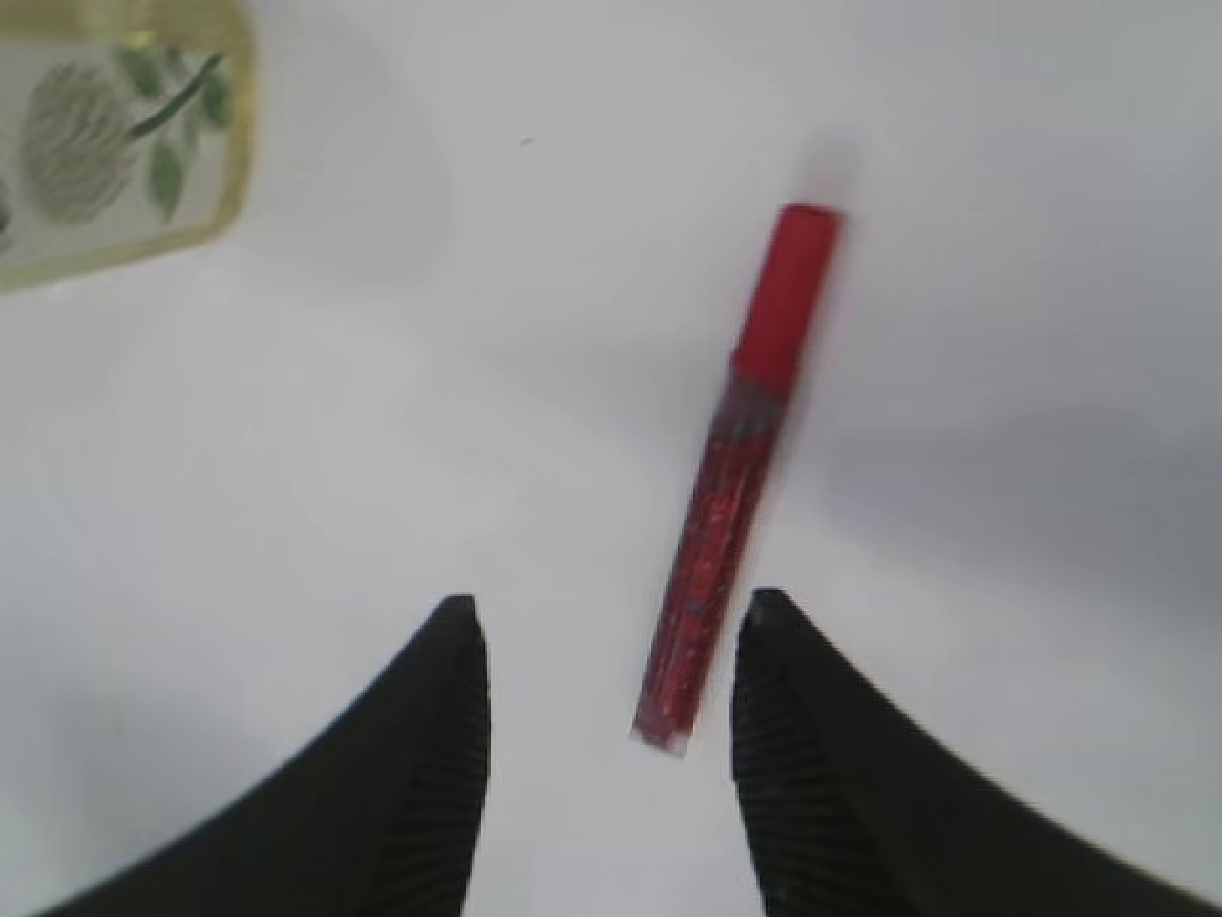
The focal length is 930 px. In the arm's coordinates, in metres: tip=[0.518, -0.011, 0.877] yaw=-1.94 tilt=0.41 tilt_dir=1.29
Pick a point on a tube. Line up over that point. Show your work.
Tube: at (736, 480)
Spot straight below the gripper: (748, 397)
Offset right in the image: about -0.002 m
Offset up in the image: about -0.018 m
Image right, in the arm's axes = (cos(yaw), sin(yaw)) = (cos(-1.94), sin(-1.94)) = (-0.361, -0.933)
Image up, in the arm's axes = (-sin(yaw), cos(yaw)) = (0.933, -0.361)
Move = offset right * image right + offset up * image up = -0.002 * (-0.361, -0.933) + (-0.018) * (0.933, -0.361) = (-0.016, 0.008) m
Goal = tip + move = (0.518, -0.011) + (-0.016, 0.008) = (0.502, -0.003) m
Length of the move = sqrt((-0.016)^2 + 0.008^2) = 0.018 m
Lined up already (within 0.02 m)? 0.018 < 0.02, so yes
